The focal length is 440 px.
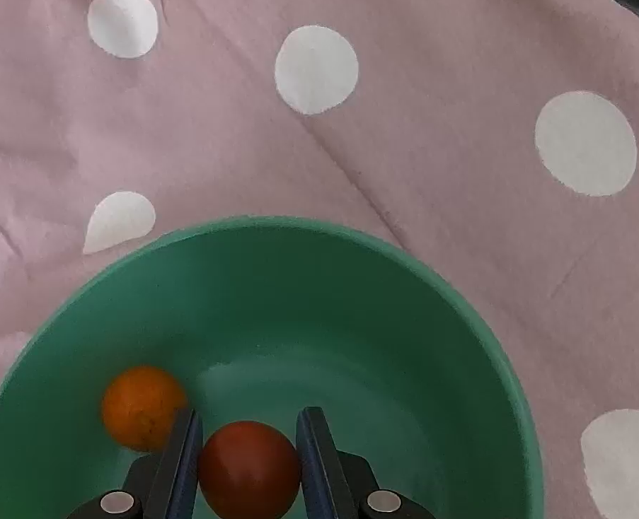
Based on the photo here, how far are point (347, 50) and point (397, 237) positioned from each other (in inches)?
5.38

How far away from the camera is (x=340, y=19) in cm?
28.2

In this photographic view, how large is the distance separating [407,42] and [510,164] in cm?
10.6

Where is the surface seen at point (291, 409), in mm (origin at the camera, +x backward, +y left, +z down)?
(-190, 12, 68)

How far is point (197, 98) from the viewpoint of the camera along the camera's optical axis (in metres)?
0.324

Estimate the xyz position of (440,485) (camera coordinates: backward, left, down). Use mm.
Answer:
(-144, -48, 82)

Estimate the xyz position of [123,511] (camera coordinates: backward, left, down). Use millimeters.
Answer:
(-64, 35, 46)

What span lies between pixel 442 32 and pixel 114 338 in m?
0.274

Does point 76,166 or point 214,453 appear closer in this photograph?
point 214,453

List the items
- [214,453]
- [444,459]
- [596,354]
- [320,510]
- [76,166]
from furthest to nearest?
[76,166] > [596,354] > [444,459] > [214,453] > [320,510]

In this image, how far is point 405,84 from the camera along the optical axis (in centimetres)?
27.3

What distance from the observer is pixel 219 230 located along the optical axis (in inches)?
6.66

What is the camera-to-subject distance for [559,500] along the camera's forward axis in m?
0.156

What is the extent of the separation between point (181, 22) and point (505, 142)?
0.264 metres

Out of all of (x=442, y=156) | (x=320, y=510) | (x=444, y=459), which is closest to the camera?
(x=320, y=510)

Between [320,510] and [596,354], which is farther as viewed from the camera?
[596,354]

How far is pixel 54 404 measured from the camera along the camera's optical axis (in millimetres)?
164

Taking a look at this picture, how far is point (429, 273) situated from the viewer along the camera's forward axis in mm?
131

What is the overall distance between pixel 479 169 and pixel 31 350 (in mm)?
262

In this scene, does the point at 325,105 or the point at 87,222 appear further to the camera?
the point at 87,222

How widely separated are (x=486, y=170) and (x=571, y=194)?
0.183 feet

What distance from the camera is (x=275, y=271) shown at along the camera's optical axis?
17.7cm

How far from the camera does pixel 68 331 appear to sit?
165 millimetres
